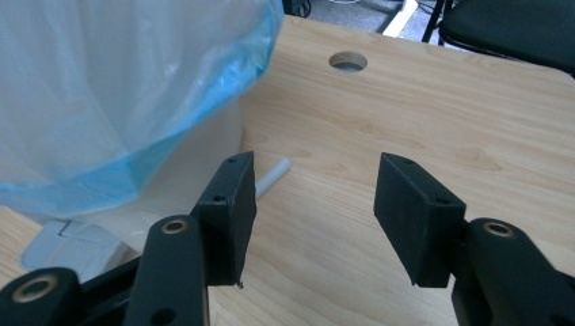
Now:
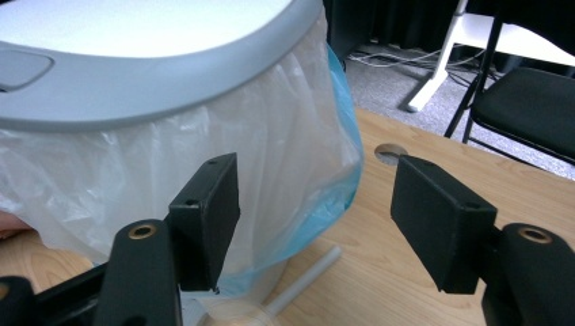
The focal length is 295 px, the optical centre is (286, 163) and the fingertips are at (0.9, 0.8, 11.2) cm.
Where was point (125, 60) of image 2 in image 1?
out of view
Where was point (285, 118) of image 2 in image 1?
out of view
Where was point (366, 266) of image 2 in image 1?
[320, 177]
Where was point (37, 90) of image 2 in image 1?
out of view
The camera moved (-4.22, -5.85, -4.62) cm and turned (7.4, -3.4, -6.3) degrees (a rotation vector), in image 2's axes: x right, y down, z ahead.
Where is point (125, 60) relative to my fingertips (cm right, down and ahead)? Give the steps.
Match in image 1: out of view, so can't triangulate
Depth ~ 11.5 cm
Right of the camera = (x - centre x) * depth / focal length = (125 - 286) * 11.5 / 295 = -6.3 cm
Down from the camera = (y - centre y) * depth / focal length = (60 - 163) * 11.5 / 295 = -4.0 cm
From the fingertips = (right, down, depth) - fingertips = (-6.3, -4.0, 11.5) - (0.9, 0.8, 11.2) = (-7.2, -4.8, 0.3) cm
Would closing now pinch that exact spot? no
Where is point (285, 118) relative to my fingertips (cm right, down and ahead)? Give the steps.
Match in image 1: out of view, so can't triangulate
Depth ~ 14.3 cm
Right of the camera = (x - centre x) * depth / focal length = (285 - 286) * 14.3 / 295 = 0.0 cm
Down from the camera = (y - centre y) * depth / focal length = (118 - 163) * 14.3 / 295 = -2.2 cm
From the fingertips = (right, down, depth) - fingertips = (0.0, -2.2, 14.3) - (0.9, 0.8, 11.2) = (-0.9, -3.0, 3.1) cm
Would closing now pinch that exact spot? no
